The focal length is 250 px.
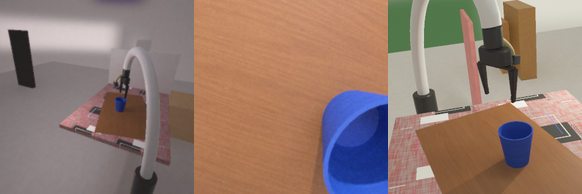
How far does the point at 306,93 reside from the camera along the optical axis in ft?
0.766

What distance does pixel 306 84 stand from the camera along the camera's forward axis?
0.760 ft

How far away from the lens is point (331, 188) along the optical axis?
15.3 centimetres

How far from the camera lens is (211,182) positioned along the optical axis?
0.252 meters

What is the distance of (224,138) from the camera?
24.1 cm
